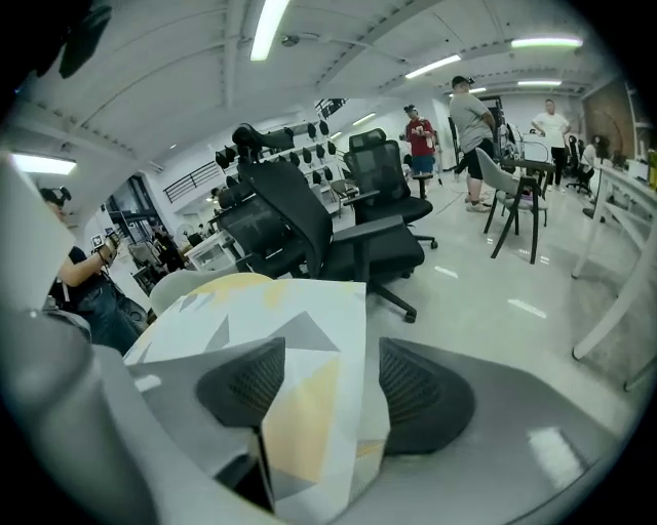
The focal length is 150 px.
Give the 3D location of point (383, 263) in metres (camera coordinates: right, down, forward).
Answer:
(0.227, 0.001, 0.606)

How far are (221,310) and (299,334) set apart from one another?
158mm

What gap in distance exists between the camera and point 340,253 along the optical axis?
2.529ft

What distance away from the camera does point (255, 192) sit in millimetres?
513

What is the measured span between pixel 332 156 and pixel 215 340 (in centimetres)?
320.2

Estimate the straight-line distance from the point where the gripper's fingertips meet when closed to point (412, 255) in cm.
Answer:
59.1

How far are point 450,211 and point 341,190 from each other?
1.775 metres

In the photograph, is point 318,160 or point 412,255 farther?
point 318,160

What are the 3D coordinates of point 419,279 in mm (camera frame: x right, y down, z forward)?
(671, 122, 1031)

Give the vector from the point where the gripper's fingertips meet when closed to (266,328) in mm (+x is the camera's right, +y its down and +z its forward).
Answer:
(-60, 19, 50)

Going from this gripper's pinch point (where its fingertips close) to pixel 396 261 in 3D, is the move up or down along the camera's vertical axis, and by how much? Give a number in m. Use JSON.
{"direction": "up", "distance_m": 0.056}

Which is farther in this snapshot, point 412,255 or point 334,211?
point 334,211

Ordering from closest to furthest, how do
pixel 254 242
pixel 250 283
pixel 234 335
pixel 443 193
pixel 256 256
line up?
pixel 234 335
pixel 250 283
pixel 256 256
pixel 254 242
pixel 443 193

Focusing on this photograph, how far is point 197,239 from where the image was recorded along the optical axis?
229.29 inches

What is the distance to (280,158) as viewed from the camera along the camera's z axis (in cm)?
214.7

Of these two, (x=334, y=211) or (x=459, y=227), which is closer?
(x=459, y=227)

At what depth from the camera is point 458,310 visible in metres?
0.724

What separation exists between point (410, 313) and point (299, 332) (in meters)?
0.843

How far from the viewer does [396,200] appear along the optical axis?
123.1 centimetres

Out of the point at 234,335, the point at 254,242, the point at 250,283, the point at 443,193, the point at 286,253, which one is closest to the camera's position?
the point at 234,335

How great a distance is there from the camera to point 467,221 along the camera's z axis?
1.364 metres

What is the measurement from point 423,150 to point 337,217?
1.993 m

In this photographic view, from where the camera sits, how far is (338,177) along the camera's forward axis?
9.277ft

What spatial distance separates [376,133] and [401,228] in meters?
1.313

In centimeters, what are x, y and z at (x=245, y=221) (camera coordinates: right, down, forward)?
(-71.3, -35.8, 124.8)

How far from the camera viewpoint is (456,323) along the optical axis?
67.0 centimetres

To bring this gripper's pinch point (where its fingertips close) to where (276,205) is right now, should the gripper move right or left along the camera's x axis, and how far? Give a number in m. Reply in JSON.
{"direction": "left", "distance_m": 0.188}
